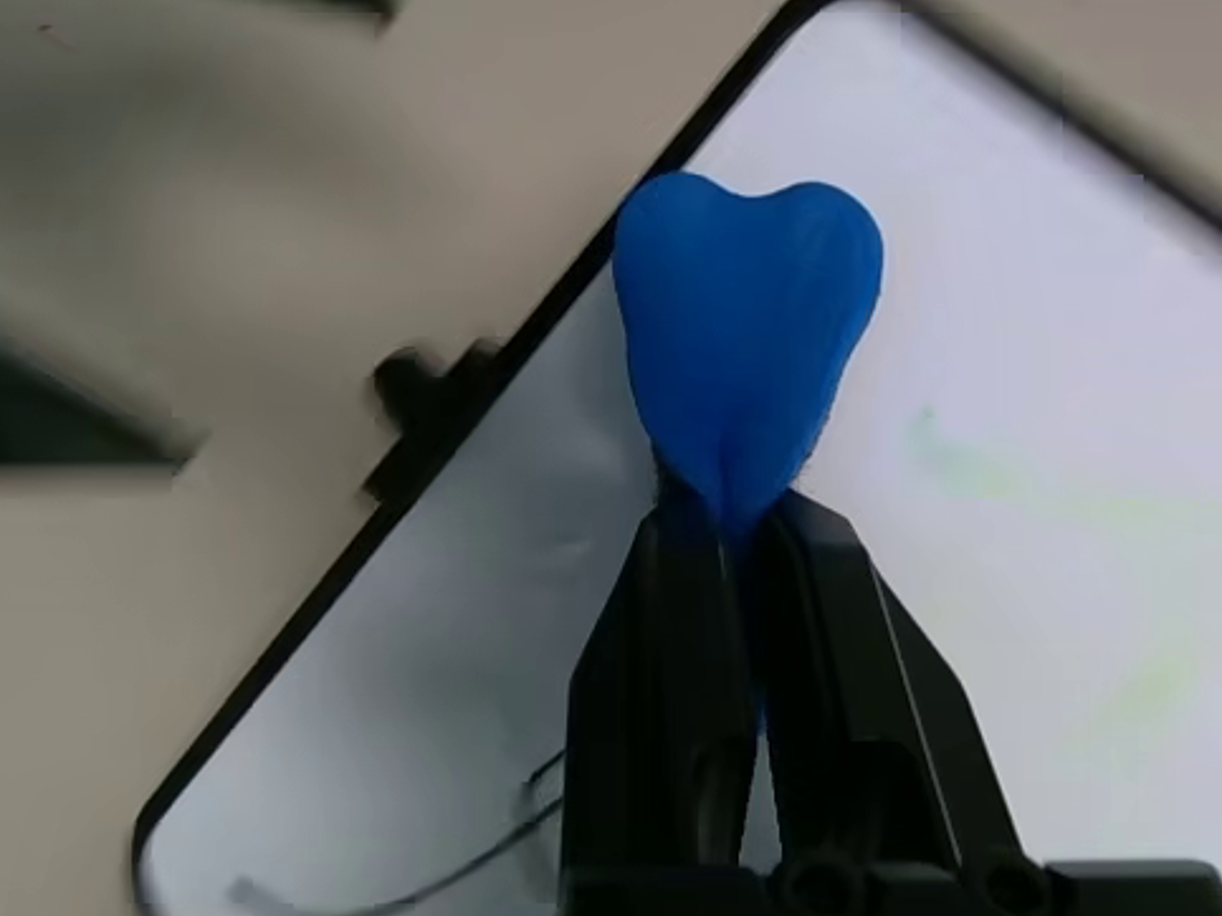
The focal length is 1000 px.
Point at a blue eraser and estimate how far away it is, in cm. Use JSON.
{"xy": [747, 294], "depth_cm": 12.5}
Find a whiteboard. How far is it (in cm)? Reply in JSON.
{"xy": [1220, 565], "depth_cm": 15.0}
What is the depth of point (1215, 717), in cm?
14.8
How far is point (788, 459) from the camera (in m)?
0.120
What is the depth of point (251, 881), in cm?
18.4
